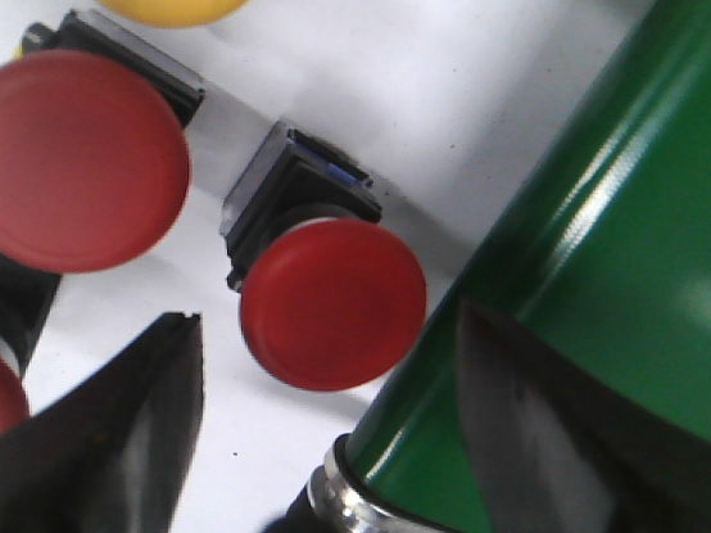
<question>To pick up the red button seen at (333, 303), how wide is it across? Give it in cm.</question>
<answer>3.7 centimeters</answer>
